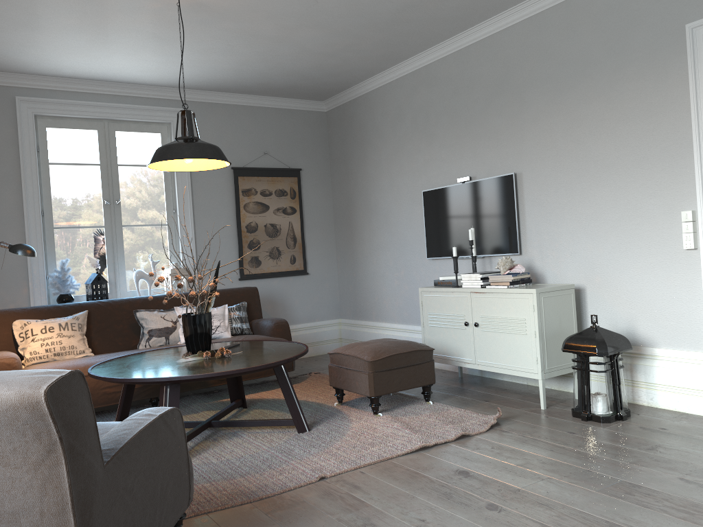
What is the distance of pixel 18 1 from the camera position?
12.2 ft

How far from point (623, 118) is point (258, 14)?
2.49 metres

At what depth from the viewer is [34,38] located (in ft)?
14.2

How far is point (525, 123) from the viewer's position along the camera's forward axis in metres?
4.43

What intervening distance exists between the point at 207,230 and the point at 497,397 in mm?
3234

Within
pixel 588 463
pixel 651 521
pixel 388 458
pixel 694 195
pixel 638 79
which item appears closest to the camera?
pixel 651 521

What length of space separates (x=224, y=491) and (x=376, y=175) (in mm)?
3843

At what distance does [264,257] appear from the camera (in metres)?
6.24

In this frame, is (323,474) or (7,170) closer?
(323,474)

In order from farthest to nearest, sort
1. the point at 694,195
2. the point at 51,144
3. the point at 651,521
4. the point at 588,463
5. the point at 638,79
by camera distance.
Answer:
the point at 51,144, the point at 638,79, the point at 694,195, the point at 588,463, the point at 651,521

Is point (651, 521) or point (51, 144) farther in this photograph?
point (51, 144)

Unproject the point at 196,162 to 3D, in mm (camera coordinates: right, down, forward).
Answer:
(-1005, -631, 3951)

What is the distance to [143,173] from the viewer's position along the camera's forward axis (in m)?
5.68

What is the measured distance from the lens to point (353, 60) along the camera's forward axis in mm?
5306

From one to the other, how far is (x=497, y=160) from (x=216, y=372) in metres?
2.73

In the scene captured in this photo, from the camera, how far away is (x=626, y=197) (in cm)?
380

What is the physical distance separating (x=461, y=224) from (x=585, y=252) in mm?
1162

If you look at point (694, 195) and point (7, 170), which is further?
point (7, 170)

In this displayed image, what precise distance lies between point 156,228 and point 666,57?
4.36 metres

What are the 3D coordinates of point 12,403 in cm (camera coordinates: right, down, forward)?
(-84, 36, 150)

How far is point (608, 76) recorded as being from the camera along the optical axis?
3.85 m

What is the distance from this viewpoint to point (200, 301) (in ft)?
12.2

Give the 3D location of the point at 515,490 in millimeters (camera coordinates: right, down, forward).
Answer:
(696, 981, 2586)
